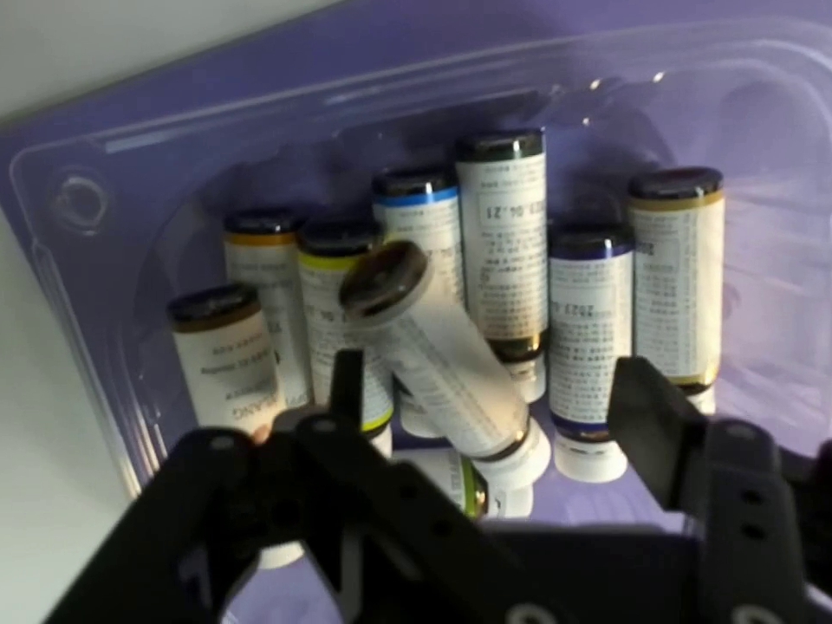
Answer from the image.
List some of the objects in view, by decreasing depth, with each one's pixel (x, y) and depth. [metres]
small labeled bottle: [591, 267]; 0.173 m
small labeled bottle: [261, 251]; 0.170 m
small labeled bottle: [420, 206]; 0.167 m
small labeled bottle: [677, 216]; 0.167 m
small labeled bottle: [502, 175]; 0.164 m
small labeled bottle: [329, 247]; 0.160 m
small labeled bottle: [226, 354]; 0.156 m
small labeled bottle: [389, 298]; 0.149 m

